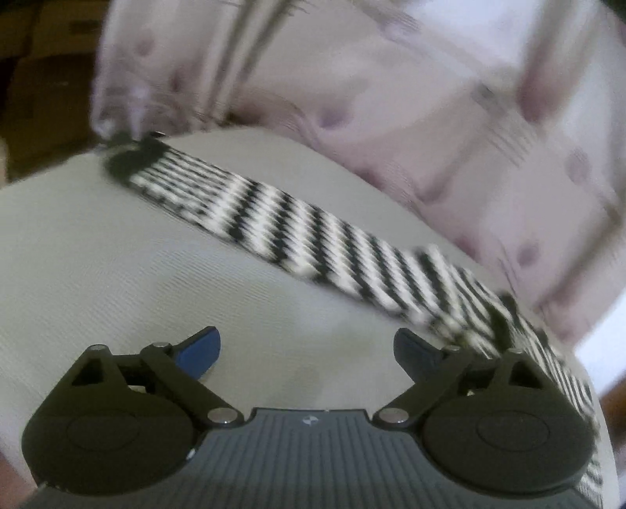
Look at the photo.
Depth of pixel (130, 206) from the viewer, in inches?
roughly 8.2 in
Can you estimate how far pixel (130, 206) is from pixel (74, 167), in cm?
roughly 9.3 cm
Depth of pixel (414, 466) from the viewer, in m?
roughly 0.043 m
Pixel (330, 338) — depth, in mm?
roughly 209 mm
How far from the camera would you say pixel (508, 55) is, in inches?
roughly 13.4 in
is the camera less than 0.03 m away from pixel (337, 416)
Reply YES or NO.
NO
